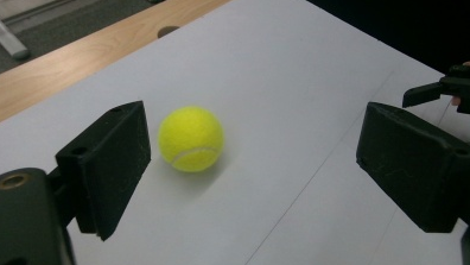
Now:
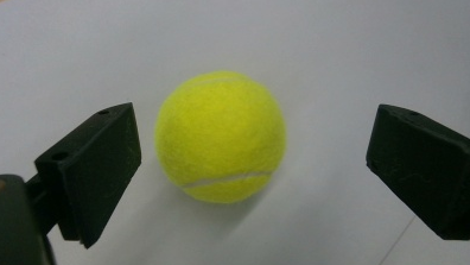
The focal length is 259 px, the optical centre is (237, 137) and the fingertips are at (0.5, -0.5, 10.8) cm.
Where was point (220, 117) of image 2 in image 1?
[187, 123]
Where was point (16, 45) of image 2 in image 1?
[77, 107]
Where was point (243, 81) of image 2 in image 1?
[198, 108]
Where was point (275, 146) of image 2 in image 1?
[215, 136]
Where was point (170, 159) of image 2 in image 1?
[166, 145]
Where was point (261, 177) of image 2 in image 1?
[210, 151]
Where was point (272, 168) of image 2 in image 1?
[215, 147]
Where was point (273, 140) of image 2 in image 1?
[214, 133]
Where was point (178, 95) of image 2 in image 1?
[168, 117]
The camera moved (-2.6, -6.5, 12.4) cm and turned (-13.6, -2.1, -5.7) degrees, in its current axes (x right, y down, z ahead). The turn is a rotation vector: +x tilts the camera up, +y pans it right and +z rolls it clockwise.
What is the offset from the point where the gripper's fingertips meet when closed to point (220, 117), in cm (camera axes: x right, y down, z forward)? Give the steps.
Match in image 1: (187, 123)
Lens distortion: small
With the camera's turn undone = (187, 123) rotated by (13.6, 2.1, 5.7) degrees = (200, 55)
Shift in y = 55 − 117 = -62 px
Pixels from centre = 55 − 137 = -82 px
Depth = (focal length × move down − pixels from centre × move ahead) / shift = (259 × (-6.5) − (-82) × 12.4) / (-62) = (-1683.5 − (-1016.8)) / (-62) = -666.7 / (-62) = 10.8 cm
Right of the camera = (x − centre x) × depth / focal length = (220 − 237) × 10.8 / 259 = -0.7 cm
Down from the camera = (y − centre y) × depth / focal length = (117 − 137) × 10.8 / 259 = -0.8 cm
From the fingertips = (right, down, depth) − fingertips = (-0.7, -0.8, 10.8) − (0.5, -0.5, 10.8) = (-1.2, -0.3, 0.0) cm
Between the fingers? yes
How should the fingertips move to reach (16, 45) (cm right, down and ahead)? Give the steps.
Match in image 1: (77, 107)
Lens distortion: small
With the camera's turn undone = (77, 107) rotated by (13.6, 2.1, 5.7) degrees = (87, 27)
Shift in x = 87 − 16 = 71 px
Pixels from centre = 87 − 237 = -150 px
Depth = (focal length × move right − pixels from centre × move ahead) / shift = (259 × (-2.6) − (-150) × 12.4) / 71 = (-673.4 − (-1860)) / 71 = 1186.6 / 71 = 16.7 cm
Right of the camera ≈ -14.4 cm
Down from the camera ≈ -6.1 cm
From the fingertips = (right, down, depth) − fingertips = (-14.4, -6.1, 16.7) − (0.5, -0.5, 10.8) = (-14.9, -5.6, 5.9) cm
Between the fingers? no
